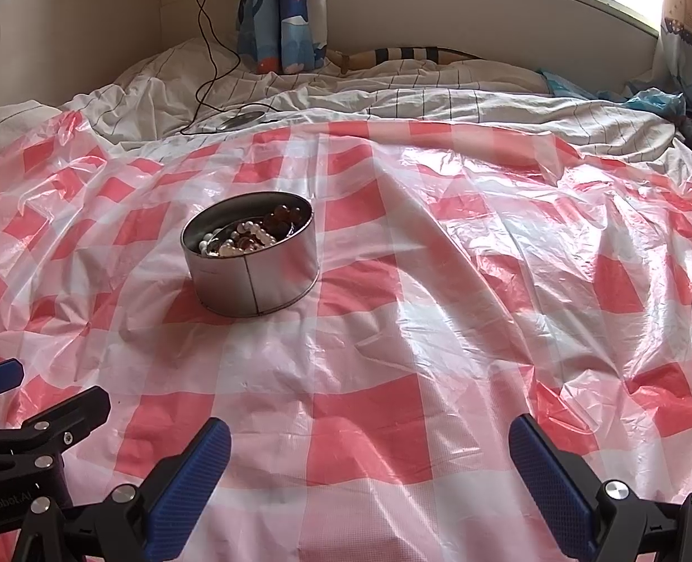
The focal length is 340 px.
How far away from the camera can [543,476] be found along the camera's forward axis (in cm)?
7.1

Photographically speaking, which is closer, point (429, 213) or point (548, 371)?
point (548, 371)

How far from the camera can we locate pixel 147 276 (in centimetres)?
25.5

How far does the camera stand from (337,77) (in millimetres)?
802

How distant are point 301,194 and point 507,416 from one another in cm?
29.3

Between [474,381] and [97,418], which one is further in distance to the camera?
[474,381]

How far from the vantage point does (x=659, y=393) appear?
144 mm

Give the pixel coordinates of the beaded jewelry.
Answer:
(246,236)

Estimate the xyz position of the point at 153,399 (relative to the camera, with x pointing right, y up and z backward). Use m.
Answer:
(-0.118, -0.067, -0.176)

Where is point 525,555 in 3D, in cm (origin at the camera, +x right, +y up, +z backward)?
(6.5, -9.8, -8.2)

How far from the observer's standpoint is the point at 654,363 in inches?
6.35

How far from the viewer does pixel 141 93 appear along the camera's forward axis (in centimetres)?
58.6

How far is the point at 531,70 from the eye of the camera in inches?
32.92

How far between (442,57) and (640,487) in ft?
3.620

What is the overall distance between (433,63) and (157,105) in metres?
0.730

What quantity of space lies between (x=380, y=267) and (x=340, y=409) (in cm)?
11.2

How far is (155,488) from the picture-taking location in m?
0.065

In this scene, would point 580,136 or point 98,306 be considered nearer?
point 98,306
